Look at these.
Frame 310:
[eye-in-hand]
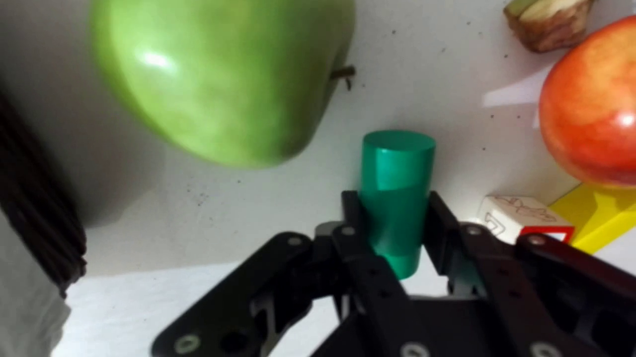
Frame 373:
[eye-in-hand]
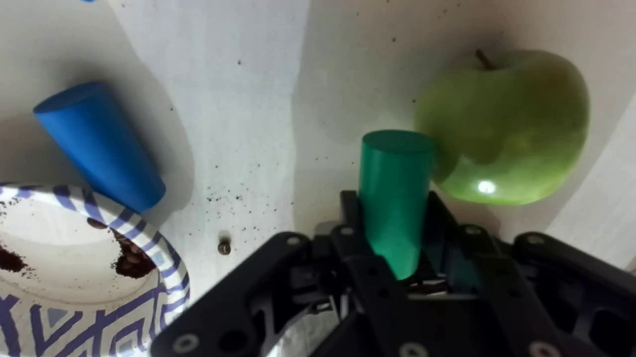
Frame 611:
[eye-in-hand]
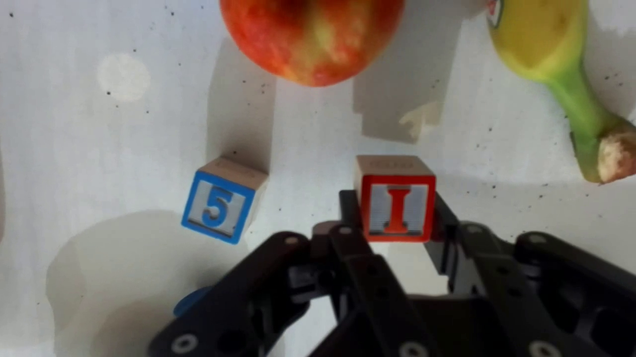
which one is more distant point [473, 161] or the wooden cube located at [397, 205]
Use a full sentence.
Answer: Comparing the wooden cube located at [397, 205] and point [473, 161], the more distant object is point [473, 161].
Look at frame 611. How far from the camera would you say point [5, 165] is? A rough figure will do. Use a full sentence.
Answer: Point [5, 165] is at a depth of 205 mm.
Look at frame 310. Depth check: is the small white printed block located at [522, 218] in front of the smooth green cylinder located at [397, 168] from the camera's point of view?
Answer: no
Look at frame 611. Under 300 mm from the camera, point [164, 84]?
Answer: yes
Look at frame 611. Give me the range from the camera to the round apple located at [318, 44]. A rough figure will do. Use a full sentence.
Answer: The round apple located at [318, 44] has a depth from the camera of 125 mm.
